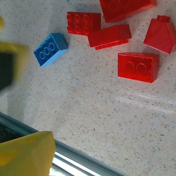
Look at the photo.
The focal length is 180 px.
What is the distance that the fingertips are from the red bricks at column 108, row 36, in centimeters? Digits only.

15.3

